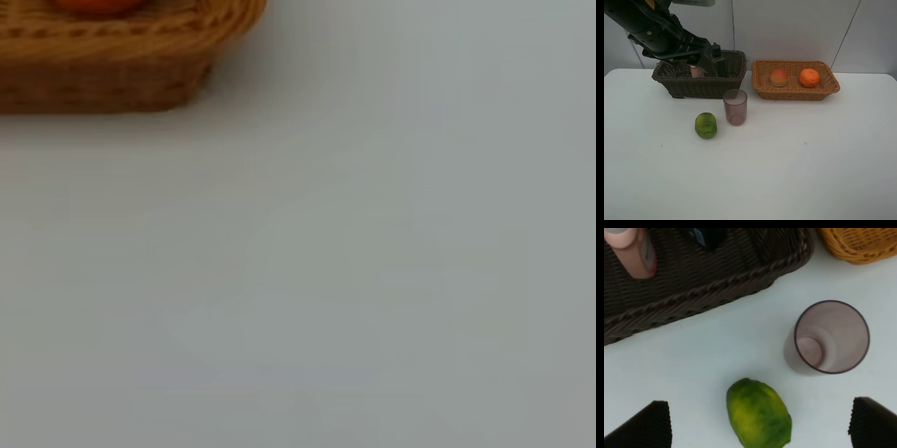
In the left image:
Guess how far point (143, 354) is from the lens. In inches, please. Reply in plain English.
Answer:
Roughly 17.7in from the viewpoint.
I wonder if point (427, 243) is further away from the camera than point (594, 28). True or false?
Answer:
False
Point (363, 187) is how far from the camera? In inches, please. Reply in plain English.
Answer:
It's about 20.0in away.
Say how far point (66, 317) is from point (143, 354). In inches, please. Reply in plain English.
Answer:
That's roughly 1.5in.
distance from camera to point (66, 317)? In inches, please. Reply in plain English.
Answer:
Around 18.2in.
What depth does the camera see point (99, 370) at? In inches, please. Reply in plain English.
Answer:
About 17.5in.
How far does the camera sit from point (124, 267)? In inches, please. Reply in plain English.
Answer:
Somewhere near 18.9in.
